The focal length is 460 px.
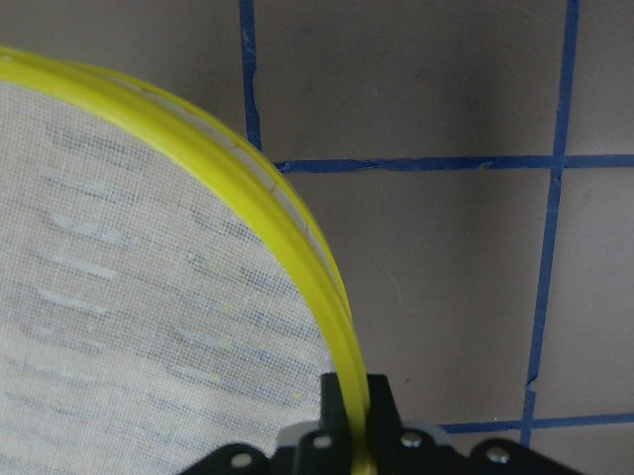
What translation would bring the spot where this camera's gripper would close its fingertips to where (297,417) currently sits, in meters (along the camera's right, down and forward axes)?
(-0.019, 0.007, 0.005)

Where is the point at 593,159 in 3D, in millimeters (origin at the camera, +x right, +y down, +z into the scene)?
(217, -61, 363)

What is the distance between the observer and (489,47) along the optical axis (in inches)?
13.28

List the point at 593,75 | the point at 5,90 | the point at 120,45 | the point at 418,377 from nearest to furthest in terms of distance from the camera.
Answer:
the point at 5,90
the point at 120,45
the point at 593,75
the point at 418,377

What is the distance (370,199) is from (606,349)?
0.25 metres

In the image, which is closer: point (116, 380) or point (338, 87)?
point (116, 380)

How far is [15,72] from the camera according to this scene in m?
0.11

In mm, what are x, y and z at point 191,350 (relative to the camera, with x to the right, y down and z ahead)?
(-45, 40, 162)

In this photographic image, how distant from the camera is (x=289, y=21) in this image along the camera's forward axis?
32.5cm

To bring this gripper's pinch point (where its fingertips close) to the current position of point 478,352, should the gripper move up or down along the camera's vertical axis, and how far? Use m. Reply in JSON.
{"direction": "down", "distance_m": 0.042}

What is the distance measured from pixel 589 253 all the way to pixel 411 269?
15.0cm

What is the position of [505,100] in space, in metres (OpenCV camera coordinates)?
(0.141, -0.104, 0.347)

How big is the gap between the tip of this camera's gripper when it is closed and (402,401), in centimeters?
26.7

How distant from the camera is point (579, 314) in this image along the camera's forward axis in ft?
1.30

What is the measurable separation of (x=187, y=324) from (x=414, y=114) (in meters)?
0.25

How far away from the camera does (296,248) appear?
0.12 meters

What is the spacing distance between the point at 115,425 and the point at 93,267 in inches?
2.46

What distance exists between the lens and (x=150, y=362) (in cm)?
16.5

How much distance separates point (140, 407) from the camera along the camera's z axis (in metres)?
0.17

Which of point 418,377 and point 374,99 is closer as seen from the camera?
point 374,99

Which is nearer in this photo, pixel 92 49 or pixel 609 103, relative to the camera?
pixel 92 49

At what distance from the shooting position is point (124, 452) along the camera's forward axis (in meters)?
0.17

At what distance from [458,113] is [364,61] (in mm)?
81

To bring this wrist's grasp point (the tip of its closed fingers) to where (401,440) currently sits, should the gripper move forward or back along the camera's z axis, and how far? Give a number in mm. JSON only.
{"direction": "back", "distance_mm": 47}

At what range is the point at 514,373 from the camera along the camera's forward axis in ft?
1.33

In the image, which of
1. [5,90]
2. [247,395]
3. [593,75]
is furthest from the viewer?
[593,75]

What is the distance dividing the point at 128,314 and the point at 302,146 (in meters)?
0.22
